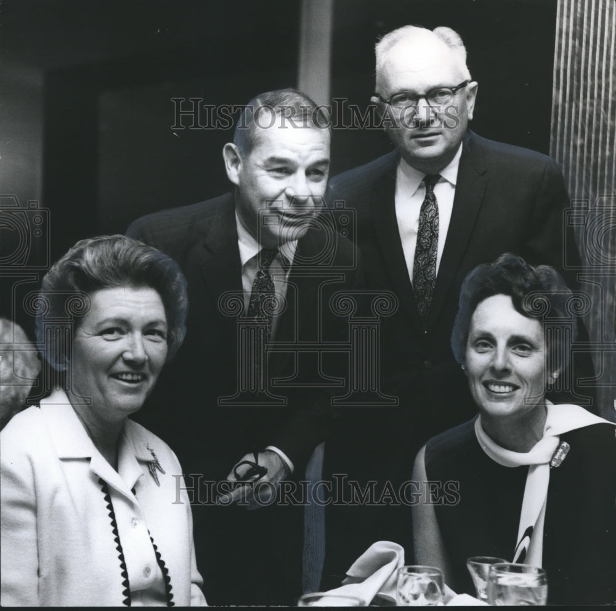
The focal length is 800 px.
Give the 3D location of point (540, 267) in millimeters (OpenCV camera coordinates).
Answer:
(1075, -175, 3703)

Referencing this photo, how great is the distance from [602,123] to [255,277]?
1790mm

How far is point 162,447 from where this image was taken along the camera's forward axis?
358 centimetres

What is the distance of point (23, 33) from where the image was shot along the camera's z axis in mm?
3637

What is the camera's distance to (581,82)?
12.3 feet

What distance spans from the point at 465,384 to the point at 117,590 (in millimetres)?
1761

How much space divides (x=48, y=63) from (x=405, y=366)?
2117 millimetres

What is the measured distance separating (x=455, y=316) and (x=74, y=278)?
1.71 metres

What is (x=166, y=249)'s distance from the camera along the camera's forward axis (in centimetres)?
360

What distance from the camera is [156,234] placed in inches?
142

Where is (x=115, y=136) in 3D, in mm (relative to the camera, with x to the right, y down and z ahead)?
(-864, -759, 3598)

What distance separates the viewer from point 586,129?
375cm

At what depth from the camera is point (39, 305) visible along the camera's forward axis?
354cm

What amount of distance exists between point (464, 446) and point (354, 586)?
31.8 inches

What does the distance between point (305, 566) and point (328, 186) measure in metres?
1.73

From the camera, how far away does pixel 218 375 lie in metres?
3.60

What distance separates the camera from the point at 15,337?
3559mm

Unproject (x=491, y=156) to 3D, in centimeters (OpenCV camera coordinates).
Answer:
(85, -69, 371)
